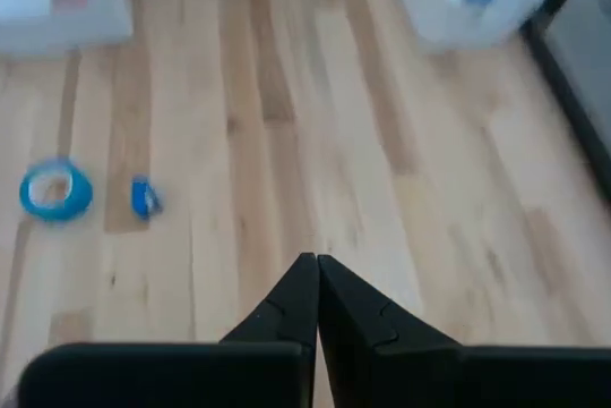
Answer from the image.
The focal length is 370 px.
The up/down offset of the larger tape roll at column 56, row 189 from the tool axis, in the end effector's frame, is 7 centimetres down.
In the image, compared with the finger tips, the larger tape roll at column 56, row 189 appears higher.
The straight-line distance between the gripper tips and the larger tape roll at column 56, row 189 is 38 centimetres.
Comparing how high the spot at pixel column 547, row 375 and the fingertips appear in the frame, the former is lower.
